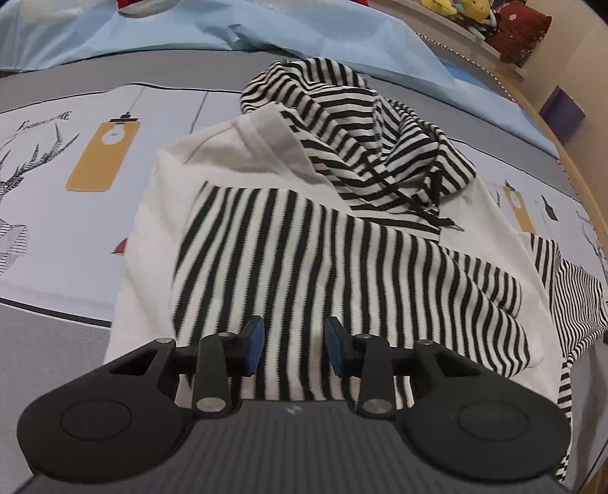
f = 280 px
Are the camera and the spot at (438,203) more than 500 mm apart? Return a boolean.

False

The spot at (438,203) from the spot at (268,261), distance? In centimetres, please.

19.8 cm.

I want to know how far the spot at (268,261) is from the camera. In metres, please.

0.212 m.

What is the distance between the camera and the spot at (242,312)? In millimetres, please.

191 mm.

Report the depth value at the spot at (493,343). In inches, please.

9.0 in.

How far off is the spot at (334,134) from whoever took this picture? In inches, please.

11.5 in.

